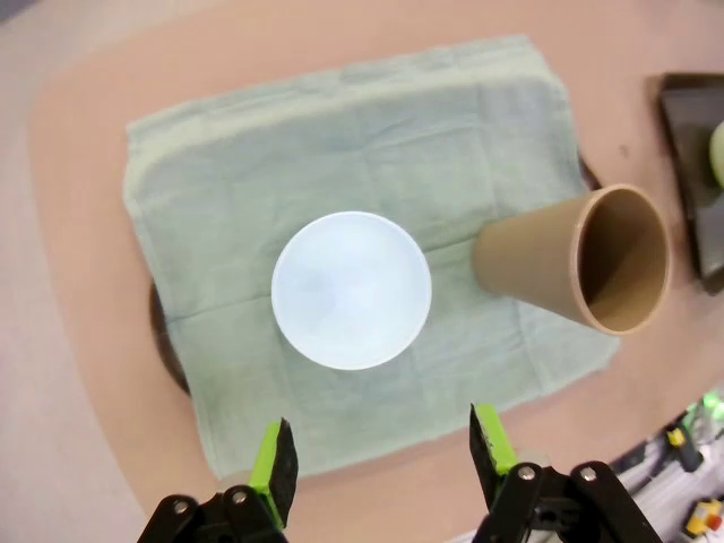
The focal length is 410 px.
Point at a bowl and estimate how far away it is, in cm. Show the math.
Location: (351, 279)
Edges: (272, 290), (430, 290)
Apparent size = 430 − 272 = 158 px
True size ≈ 12.2 cm
Depth = focal length × true size / apparent size = 410 × 12.2 / 158 = 31.7 cm
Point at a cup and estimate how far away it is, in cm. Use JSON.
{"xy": [614, 253], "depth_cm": 24.8}
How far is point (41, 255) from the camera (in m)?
0.280
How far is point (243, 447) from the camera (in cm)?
32.1
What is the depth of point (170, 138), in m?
0.288
